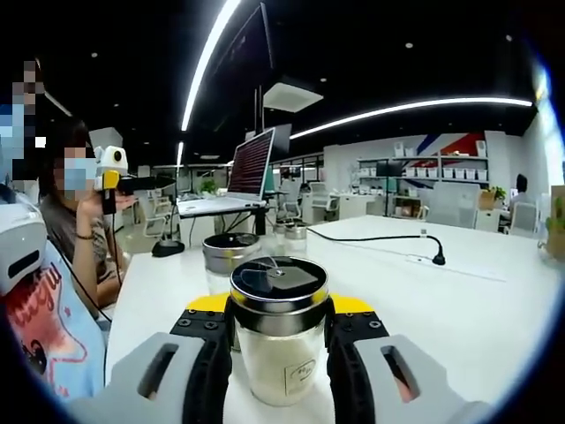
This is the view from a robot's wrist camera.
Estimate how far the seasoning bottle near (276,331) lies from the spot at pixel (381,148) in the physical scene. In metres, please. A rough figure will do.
5.5
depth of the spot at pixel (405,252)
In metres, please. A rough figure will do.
0.4
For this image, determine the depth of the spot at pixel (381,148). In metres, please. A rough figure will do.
4.4
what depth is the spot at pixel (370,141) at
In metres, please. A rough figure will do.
4.6
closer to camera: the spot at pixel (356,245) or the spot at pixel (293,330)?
spot at pixel (293,330)
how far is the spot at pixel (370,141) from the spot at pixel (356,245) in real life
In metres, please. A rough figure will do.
5.1
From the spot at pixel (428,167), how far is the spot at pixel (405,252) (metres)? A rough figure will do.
4.8
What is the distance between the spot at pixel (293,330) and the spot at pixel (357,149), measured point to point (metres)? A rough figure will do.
5.5
